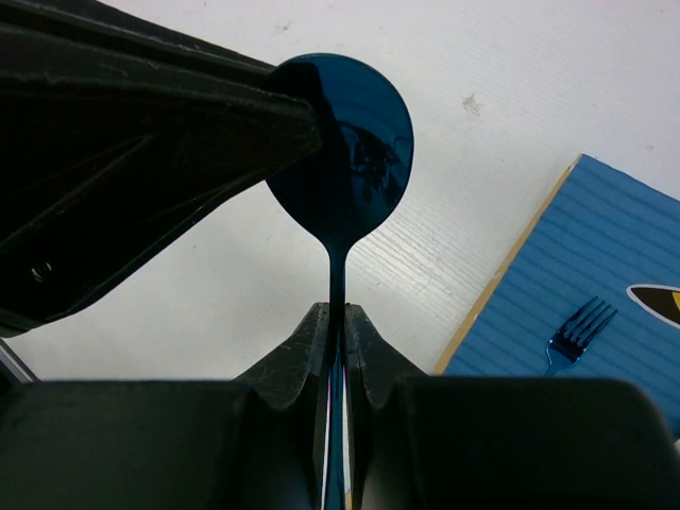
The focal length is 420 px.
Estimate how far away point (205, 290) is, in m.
0.374
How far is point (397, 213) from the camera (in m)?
0.351
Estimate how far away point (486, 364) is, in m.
0.316
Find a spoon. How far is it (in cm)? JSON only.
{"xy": [343, 190], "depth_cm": 11.5}
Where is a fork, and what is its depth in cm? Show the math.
Pixel: (570, 342)
Opposite edges: (561, 327), (586, 347)
Apparent size = sqrt((586 - 561)**2 + (347 - 327)**2) = 32 px
Physical size ~ 2.3 cm
Distance from the camera = focal length * physical size / apparent size = 420 * 2.3 / 32 = 30.2 cm
